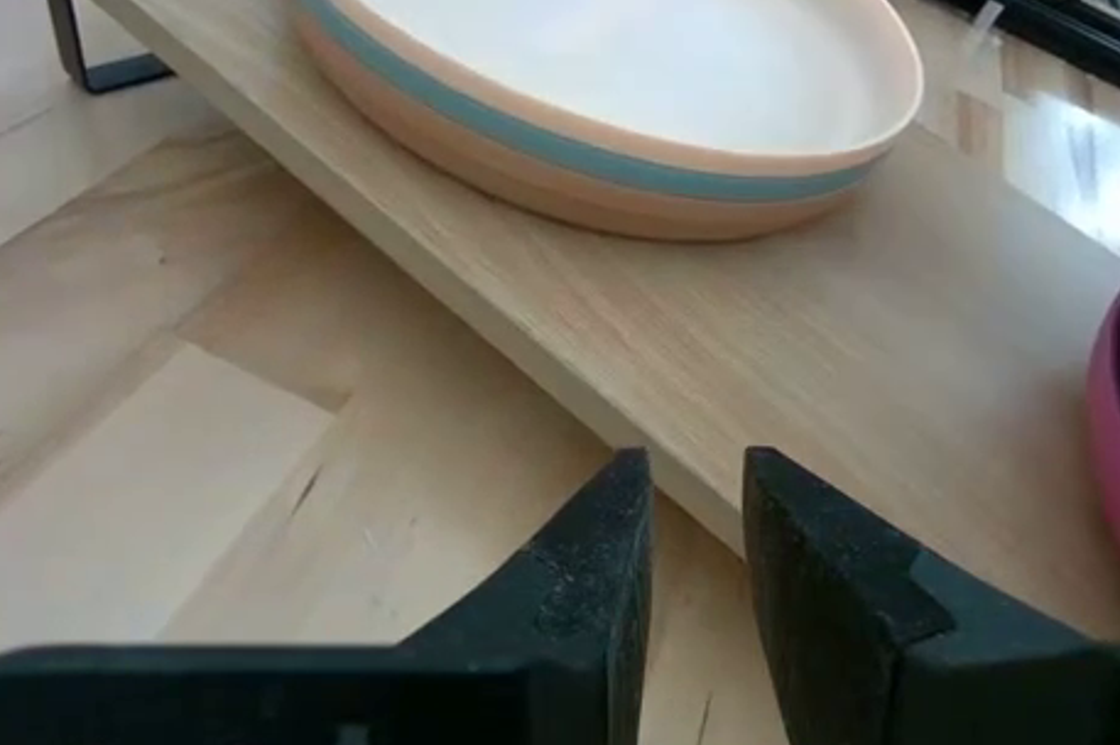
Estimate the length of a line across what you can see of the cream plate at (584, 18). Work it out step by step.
True span ≈ 16.7 cm
Edges: (322, 68), (920, 68)
Span in the image = 920 - 322 = 598 px
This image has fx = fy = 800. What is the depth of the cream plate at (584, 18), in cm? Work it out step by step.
Distance = focal length · true span / span in the image = 800 · 16.7 / 598 = 22.3 cm
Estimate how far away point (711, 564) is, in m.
0.195
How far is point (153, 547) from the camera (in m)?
0.159
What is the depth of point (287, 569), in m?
0.165
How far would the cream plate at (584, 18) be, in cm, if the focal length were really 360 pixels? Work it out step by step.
Distance = focal length · true span / span in the image = 360 · 16.7 / 598 = 10.1 cm
